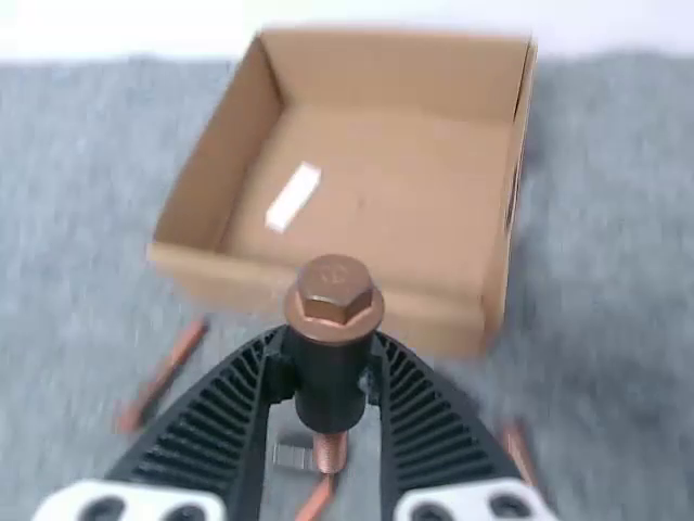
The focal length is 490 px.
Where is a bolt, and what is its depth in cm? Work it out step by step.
Location: (333, 284)
Edge pixels: (298, 290), (373, 290)
Size in pixels = 373 - 298 = 75 px
True size ≈ 1.6 cm
Distance from the camera = focal length · true size / size in pixels = 490 · 1.6 / 75 = 10.5 cm
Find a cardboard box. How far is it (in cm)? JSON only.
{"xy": [408, 118], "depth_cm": 37.7}
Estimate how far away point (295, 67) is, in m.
0.362
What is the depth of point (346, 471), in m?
0.264
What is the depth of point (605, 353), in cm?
27.4
